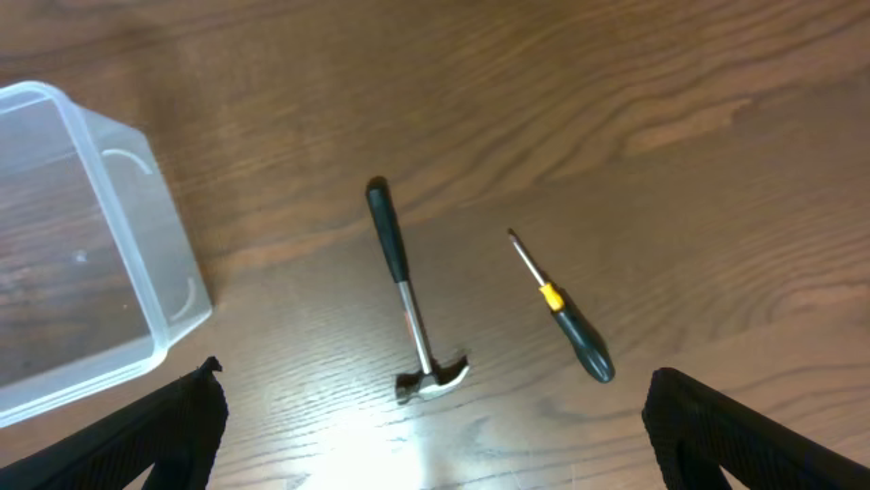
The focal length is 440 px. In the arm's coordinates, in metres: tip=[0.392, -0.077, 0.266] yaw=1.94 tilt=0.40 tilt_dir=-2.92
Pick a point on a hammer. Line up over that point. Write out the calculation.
Hammer: pixel (427, 383)
Spot straight below the gripper: (412, 272)
Error right in the image ≈ 0.013 m
Error up in the image ≈ -0.094 m
Image right, in the arm's axes = (cos(yaw), sin(yaw)) = (cos(1.94), sin(1.94)) = (-0.361, 0.933)
Image up, in the arm's axes = (-sin(yaw), cos(yaw)) = (-0.933, -0.361)
Move = error right · image right + error up · image up = 0.013 · (-0.361, 0.933) + (-0.094) · (-0.933, -0.361) = (0.083, 0.046) m
Goal = tip + move = (0.392, -0.077) + (0.083, 0.046) = (0.475, -0.031) m
Length of the move = √(0.083² + 0.046²) = 0.095 m
Lined up already (within 0.02 m)? 0.095 ≥ 0.02, so no
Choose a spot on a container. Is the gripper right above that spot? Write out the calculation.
Container: pixel (103, 298)
Spot straight below the gripper: (412, 272)
Error right in the image ≈ -0.256 m
Error up in the image ≈ -0.022 m
Image right, in the arm's axes = (cos(yaw), sin(yaw)) = (cos(1.94), sin(1.94)) = (-0.361, 0.933)
Image up, in the arm's axes = (-sin(yaw), cos(yaw)) = (-0.933, -0.361)
Move = error right · image right + error up · image up = -0.256 · (-0.361, 0.933) + (-0.022) · (-0.933, -0.361) = (0.113, -0.231) m
Goal = tip + move = (0.392, -0.077) + (0.113, -0.231) = (0.505, -0.308) m
Length of the move = √(0.113² + (-0.231)²) = 0.257 m
Lined up (within 0.02 m)? 0.257 ≥ 0.02, so no
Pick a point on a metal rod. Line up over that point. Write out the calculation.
Metal rod: pixel (412, 315)
Spot straight below the gripper: (412, 272)
Error right in the image ≈ 0.000 m
Error up in the image ≈ -0.036 m
Image right, in the arm's axes = (cos(yaw), sin(yaw)) = (cos(1.94), sin(1.94)) = (-0.361, 0.933)
Image up, in the arm's axes = (-sin(yaw), cos(yaw)) = (-0.933, -0.361)
Move = error right · image right + error up · image up = 0.000 · (-0.361, 0.933) + (-0.036) · (-0.933, -0.361) = (0.034, 0.013) m
Goal = tip + move = (0.392, -0.077) + (0.034, 0.013) = (0.426, -0.064) m
Length of the move = √(0.034² + 0.013²) = 0.036 m
Lined up already (within 0.02 m)? 0.036 ≥ 0.02, so no
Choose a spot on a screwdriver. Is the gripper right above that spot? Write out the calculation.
Screwdriver: pixel (590, 349)
Spot straight below the gripper: (412, 272)
Error right in the image ≈ 0.149 m
Error up in the image ≈ -0.064 m
Image right, in the arm's axes = (cos(yaw), sin(yaw)) = (cos(1.94), sin(1.94)) = (-0.361, 0.933)
Image up, in the arm's axes = (-sin(yaw), cos(yaw)) = (-0.933, -0.361)
Move = error right · image right + error up · image up = 0.149 · (-0.361, 0.933) + (-0.064) · (-0.933, -0.361) = (0.006, 0.162) m
Goal = tip + move = (0.392, -0.077) + (0.006, 0.162) = (0.398, 0.085) m
Length of the move = √(0.006² + 0.162²) = 0.162 m
Lined up (within 0.02 m)? 0.162 ≥ 0.02, so no
